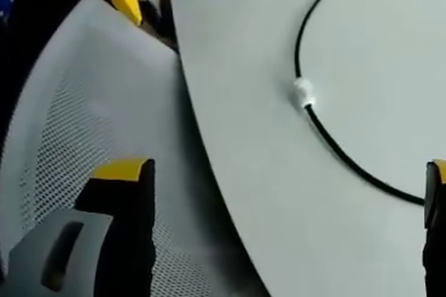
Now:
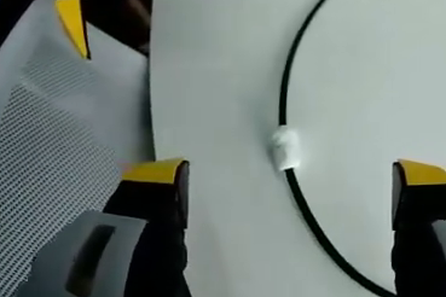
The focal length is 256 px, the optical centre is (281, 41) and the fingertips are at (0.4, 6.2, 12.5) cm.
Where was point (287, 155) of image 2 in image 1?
[305, 95]
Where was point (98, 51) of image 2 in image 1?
[137, 42]
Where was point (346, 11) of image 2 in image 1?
[337, 6]
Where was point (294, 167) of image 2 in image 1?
[311, 103]
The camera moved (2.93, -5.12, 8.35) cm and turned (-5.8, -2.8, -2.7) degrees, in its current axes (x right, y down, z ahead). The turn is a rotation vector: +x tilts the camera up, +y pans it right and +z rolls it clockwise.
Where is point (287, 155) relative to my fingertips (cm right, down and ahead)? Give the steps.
In image 1: (305, 95)
Lens distortion: too large to triangulate
Depth by eye ≈ 16.5 cm
Right of the camera ≈ 0.4 cm
Down from the camera ≈ 8.0 cm
Offset = (right, down, depth) - fingertips = (0.4, 8.0, 16.5) - (0.4, 6.2, 12.5) = (0.0, 1.8, 4.0) cm
Would closing now pinch that exact spot? no
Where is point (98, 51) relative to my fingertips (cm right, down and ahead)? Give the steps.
In image 1: (137, 42)
Lens distortion: too large to triangulate
Depth by eye ≈ 24.6 cm
Right of the camera ≈ -21.6 cm
Down from the camera ≈ 1.2 cm
Offset = (right, down, depth) - fingertips = (-21.6, 1.2, 24.6) - (0.4, 6.2, 12.5) = (-22.0, -5.0, 12.1) cm
Would closing now pinch that exact spot? no
